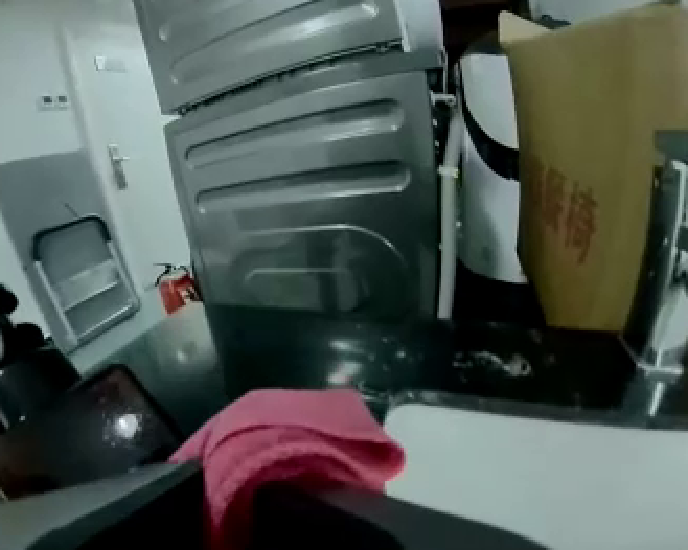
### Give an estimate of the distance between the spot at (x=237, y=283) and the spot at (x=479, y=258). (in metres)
about 0.874 m

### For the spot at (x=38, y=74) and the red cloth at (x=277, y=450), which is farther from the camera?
the spot at (x=38, y=74)

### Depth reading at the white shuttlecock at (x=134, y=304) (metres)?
can't see any white shuttlecock

